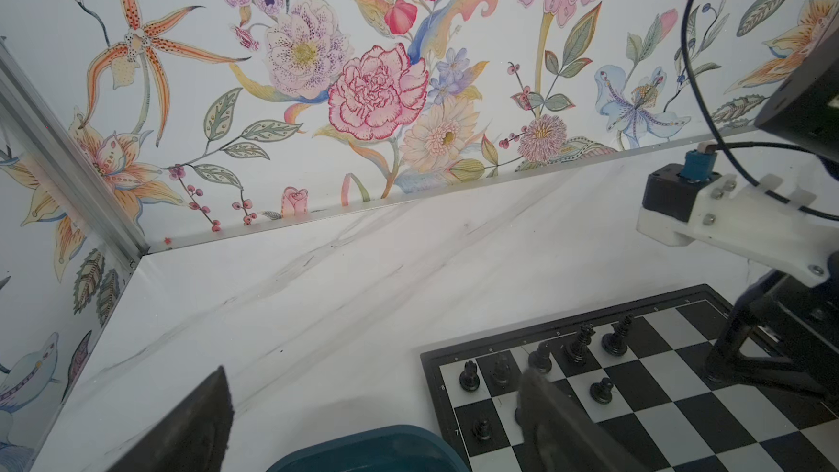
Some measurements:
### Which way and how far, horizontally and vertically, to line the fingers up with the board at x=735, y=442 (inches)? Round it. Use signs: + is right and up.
11, -7

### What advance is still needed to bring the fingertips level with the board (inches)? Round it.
3

